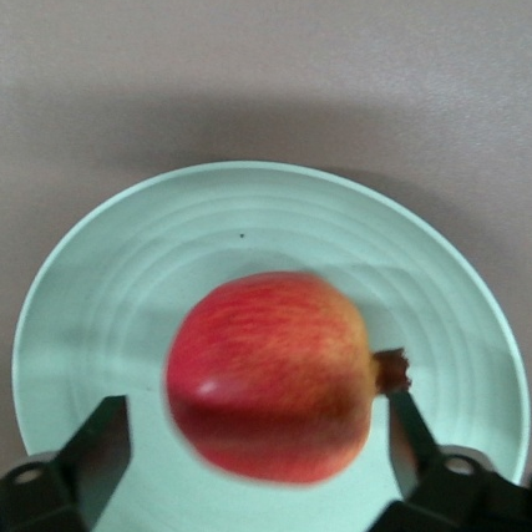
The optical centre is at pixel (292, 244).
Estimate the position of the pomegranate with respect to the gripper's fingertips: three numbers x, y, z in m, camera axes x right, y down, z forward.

[0.004, -0.019, -0.013]

